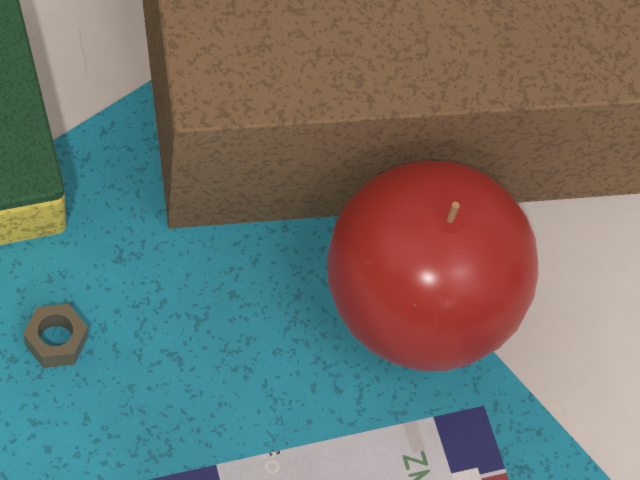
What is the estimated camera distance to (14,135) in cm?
56.8

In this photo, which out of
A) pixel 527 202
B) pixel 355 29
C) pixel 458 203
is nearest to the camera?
pixel 458 203

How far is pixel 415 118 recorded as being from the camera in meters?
0.548

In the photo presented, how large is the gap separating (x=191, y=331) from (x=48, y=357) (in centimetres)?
5.3

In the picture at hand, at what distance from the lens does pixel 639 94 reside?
0.561m

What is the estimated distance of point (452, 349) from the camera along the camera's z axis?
53.8 centimetres

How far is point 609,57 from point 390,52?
79mm

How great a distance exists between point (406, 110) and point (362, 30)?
35mm

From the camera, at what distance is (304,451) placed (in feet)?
1.837

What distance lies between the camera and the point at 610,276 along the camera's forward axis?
0.607 meters

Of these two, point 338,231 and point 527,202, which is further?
point 527,202

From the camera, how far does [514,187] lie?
1.982 ft

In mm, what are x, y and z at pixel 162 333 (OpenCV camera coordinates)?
(-57, 34, 575)

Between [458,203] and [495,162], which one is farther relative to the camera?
[495,162]

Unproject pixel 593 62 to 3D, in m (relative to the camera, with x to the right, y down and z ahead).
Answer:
(0.097, -0.063, 0.565)

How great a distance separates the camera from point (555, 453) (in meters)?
0.570

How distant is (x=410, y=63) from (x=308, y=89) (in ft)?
0.125
